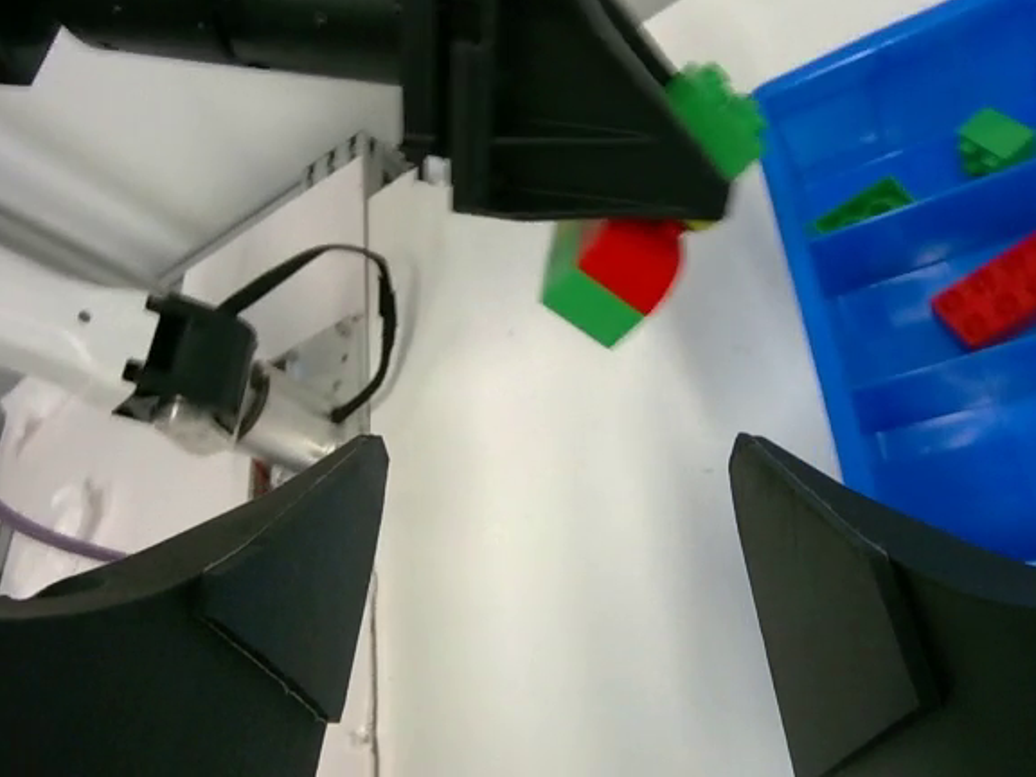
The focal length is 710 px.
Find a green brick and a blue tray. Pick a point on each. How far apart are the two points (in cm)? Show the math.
Green brick: at (723, 119), depth ≈ 22.9 cm
Blue tray: at (995, 443), depth ≈ 32.0 cm
Gap across the image ≈ 18.6 cm
Depth gap = 32.0 - 22.9 = 9.1 cm
Straight-line distance = sqrt(gap across the image^2 + depth gap^2) = sqrt(18.6^2 + 9.1^2) = 20.7 cm
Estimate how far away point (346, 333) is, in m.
0.59
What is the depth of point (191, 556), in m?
0.09
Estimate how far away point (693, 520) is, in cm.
38.3
